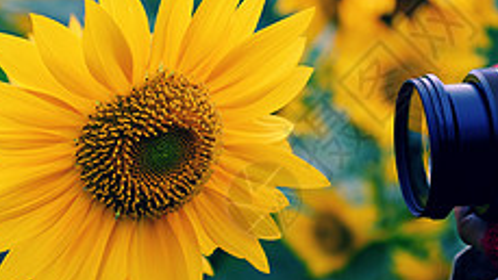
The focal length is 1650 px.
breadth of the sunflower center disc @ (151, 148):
62 mm
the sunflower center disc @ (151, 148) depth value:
682 mm
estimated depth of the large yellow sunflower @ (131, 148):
673 mm
